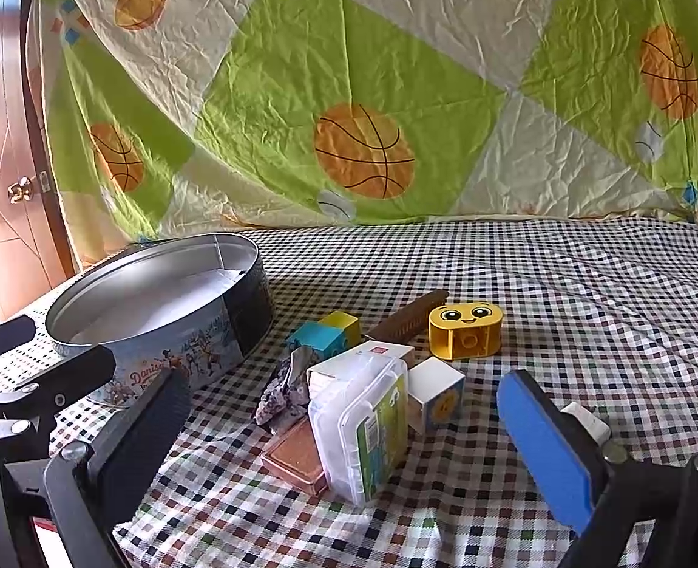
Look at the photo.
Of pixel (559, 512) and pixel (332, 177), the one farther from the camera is pixel (332, 177).
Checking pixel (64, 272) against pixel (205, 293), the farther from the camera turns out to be pixel (64, 272).
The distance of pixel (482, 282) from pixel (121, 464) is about 38.8 centimeters.
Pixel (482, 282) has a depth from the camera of 39.6 centimeters.
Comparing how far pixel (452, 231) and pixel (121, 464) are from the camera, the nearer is pixel (121, 464).
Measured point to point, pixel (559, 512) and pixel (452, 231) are 52.6 centimeters apart.
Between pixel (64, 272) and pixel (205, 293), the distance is 65.3 centimeters.
